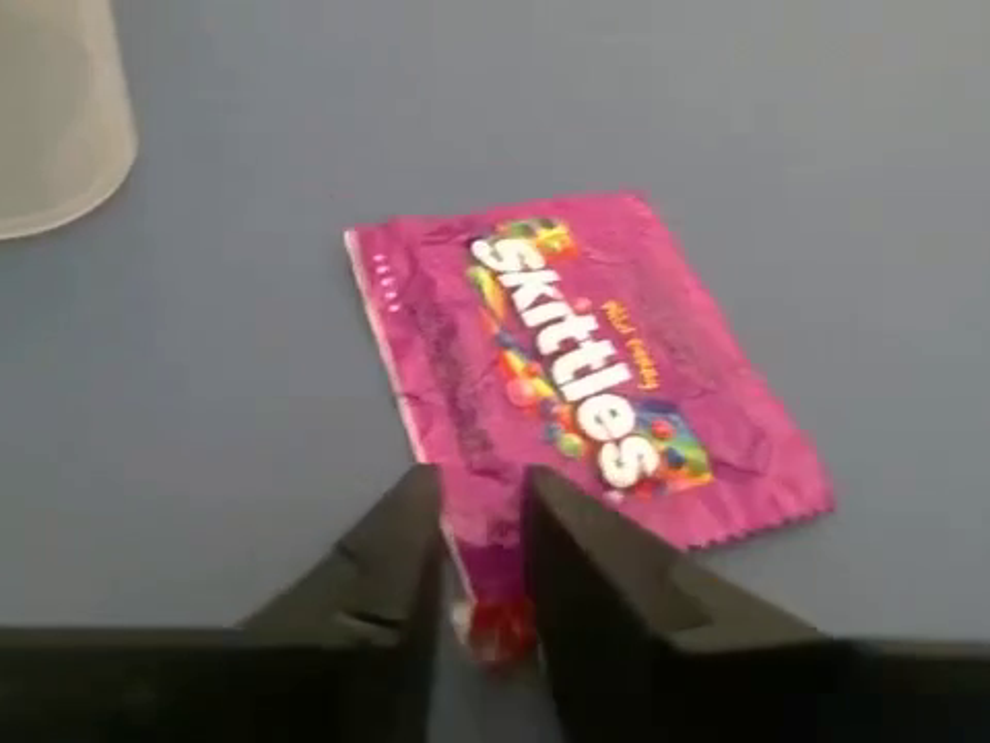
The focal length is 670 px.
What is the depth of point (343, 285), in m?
0.123
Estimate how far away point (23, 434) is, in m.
0.103
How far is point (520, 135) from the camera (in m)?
0.146
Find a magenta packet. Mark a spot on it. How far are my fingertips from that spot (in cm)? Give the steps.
Where the fingertips would meet: at (489, 488), depth ≈ 10.9 cm
Magenta packet: at (566, 360), depth ≈ 11.0 cm
Forward = object depth - fingertip depth = 11.0 - 10.9 = 0.1 cm
Right of the fingertips ≈ 1.3 cm
Down from the fingertips ≈ -2.1 cm
Distance = sqrt(forward^2 + right^2 + down^2) = sqrt(0.1^2 + 1.3^2 + (-2.1)^2) = 2.5 cm
